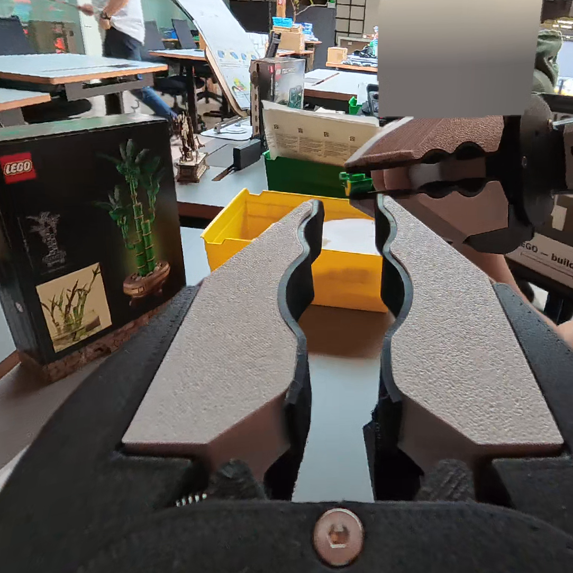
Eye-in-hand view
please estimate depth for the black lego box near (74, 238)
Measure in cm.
~48.4 cm

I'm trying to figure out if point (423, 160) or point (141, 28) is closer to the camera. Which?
Point (423, 160)

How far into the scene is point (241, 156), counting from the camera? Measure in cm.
~113.3 cm

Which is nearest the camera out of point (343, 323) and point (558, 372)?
Point (558, 372)

